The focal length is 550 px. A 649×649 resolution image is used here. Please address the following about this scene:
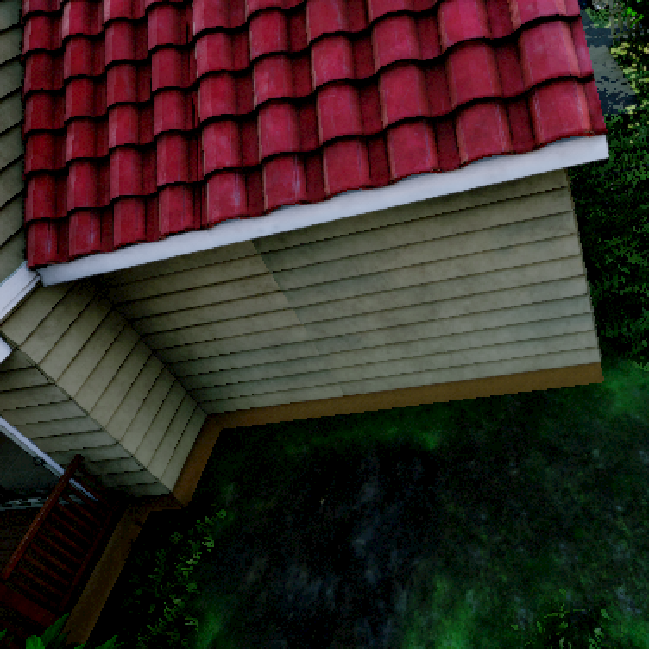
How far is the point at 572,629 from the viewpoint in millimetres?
4531

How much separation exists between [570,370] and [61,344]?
5255 millimetres

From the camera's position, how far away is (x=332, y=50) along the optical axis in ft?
13.9

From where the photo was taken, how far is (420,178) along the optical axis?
159 inches

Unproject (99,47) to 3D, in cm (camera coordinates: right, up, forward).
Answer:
(-215, 271, 546)

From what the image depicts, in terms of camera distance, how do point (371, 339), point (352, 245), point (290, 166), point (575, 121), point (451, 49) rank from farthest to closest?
point (371, 339) → point (352, 245) → point (290, 166) → point (451, 49) → point (575, 121)

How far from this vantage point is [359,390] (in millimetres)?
6811

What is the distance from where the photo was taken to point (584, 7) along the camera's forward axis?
1426cm

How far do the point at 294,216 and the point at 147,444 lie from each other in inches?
141

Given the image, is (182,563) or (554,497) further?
(182,563)

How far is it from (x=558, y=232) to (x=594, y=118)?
135 cm

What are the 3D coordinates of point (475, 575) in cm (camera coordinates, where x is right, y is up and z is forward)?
(140, -224, 517)

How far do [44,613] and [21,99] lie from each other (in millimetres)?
5060

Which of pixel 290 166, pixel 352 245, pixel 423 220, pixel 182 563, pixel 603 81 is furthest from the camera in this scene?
pixel 603 81

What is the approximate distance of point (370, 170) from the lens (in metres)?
4.16

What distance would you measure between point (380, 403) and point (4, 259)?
4.17 meters

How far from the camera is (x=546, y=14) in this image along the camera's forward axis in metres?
3.48

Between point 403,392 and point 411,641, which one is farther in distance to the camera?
point 403,392

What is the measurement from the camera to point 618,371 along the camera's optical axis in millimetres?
5859

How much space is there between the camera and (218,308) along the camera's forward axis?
631cm

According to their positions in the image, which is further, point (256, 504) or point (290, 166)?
point (256, 504)

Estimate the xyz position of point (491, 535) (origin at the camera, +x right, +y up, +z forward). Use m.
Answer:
(1.60, -1.97, 5.34)

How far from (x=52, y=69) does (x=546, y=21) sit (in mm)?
4772
